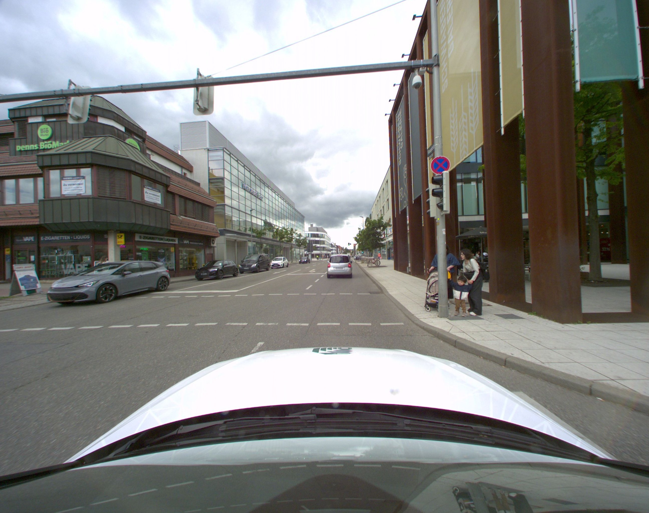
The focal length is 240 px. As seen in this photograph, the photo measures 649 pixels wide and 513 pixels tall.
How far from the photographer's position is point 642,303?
5.02 meters

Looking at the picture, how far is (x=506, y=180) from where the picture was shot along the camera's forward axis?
6.68m

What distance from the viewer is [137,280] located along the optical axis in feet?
34.2

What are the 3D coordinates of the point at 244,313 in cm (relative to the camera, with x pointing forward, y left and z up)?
(646, 226, -154)

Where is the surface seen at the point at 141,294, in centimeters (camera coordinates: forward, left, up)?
(1075, 833, -172)

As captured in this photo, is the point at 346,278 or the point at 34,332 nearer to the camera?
the point at 34,332

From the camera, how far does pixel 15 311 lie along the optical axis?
317 inches

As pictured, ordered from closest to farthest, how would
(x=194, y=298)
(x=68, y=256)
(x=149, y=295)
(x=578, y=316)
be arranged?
(x=578, y=316) < (x=194, y=298) < (x=149, y=295) < (x=68, y=256)

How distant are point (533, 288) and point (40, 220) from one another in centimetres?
2295

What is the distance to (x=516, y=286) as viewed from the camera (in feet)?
21.8

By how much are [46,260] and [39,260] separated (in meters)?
3.27

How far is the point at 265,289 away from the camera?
36.4 ft

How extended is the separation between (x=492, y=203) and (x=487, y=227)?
683mm

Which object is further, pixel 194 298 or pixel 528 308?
pixel 194 298

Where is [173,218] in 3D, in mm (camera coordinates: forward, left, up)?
(19064, 12202, 2815)

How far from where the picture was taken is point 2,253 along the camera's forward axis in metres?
15.5

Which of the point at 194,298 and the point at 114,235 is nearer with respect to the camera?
the point at 194,298

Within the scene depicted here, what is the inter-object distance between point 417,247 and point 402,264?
148 inches

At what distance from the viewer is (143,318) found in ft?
20.8

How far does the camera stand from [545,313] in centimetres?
508

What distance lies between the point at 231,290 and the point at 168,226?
10.4 meters

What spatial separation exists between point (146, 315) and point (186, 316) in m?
1.21

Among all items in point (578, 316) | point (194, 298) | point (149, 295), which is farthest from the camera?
point (149, 295)
